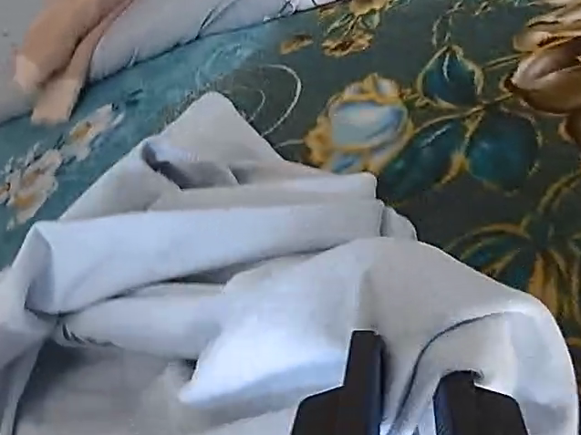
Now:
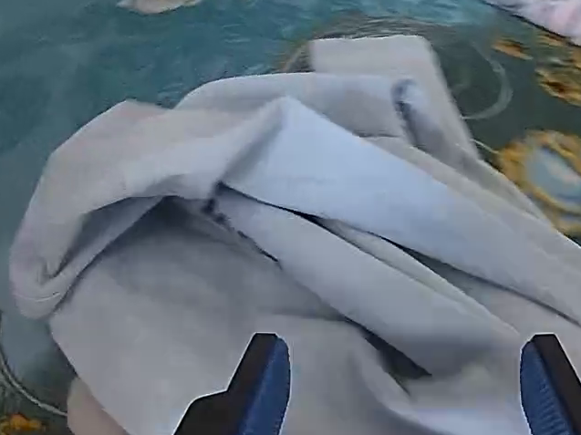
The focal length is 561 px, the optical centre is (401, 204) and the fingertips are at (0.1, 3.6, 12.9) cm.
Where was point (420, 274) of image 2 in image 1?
[197, 291]
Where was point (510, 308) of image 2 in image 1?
[274, 272]
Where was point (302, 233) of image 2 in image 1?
[120, 312]
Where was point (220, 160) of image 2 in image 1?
[13, 297]
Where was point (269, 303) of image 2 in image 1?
[141, 383]
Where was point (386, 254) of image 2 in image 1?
[171, 292]
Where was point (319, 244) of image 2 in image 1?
[137, 312]
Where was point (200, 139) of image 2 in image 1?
out of view
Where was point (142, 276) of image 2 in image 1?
[52, 417]
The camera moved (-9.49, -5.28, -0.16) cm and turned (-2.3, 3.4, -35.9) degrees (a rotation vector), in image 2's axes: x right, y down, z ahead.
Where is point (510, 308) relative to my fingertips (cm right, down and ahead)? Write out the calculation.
Same point in image 1: (274, 272)
Lens distortion: small
Corrected for the turn = (274, 272) rotated by (2.3, -3.4, 35.9) degrees = (231, 153)
Parallax in x = 231 − 510 = -279 px
Pixels from centre = 231 − 401 = -170 px
Depth = (focal length × move right − pixels from centre × move ahead) ÷ parallax = (561 × (-9.49) − (-170) × (-0.16)) ÷ (-279) = (-5323.89 − 27.2) ÷ (-279) = -5351.09 ÷ (-279) = 19.2 cm
Right of the camera ≈ 3.8 cm
Down from the camera ≈ 3.7 cm
Offset = (right, down, depth) − fingertips = (3.8, 3.7, 19.2) − (0.1, 3.6, 12.9) = (3.7, 0.1, 6.3) cm
Between the fingers? no
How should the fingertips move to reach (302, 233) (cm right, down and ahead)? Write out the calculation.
Same point in image 1: (120, 312)
Lens distortion: too large to triangulate
Depth by eye ≈ 18.1 cm
Right of the camera = (x − centre x) × depth ÷ focal length = (302 − 401) × 18.1 ÷ 561 = -3.2 cm
Down from the camera = (y − centre y) × depth ÷ focal length = (233 − 204) × 18.1 ÷ 561 = 0.9 cm
Offset = (right, down, depth) − fingertips = (-3.2, 0.9, 18.1) − (0.1, 3.6, 12.9) = (-3.3, -2.7, 5.2) cm
Between the fingers? no
